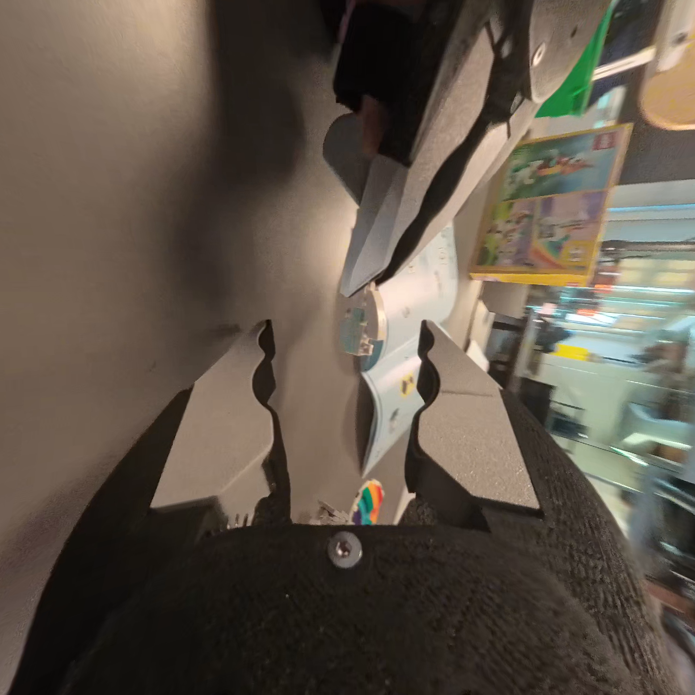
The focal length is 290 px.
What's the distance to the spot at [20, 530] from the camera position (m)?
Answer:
Approximately 0.097 meters.
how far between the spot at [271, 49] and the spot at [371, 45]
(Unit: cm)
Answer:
Approximately 5.9 centimeters.
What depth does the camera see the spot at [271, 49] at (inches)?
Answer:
Maybe 5.2 inches.
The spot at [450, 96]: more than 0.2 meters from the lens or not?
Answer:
no
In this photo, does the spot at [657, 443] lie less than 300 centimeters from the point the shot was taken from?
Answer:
no
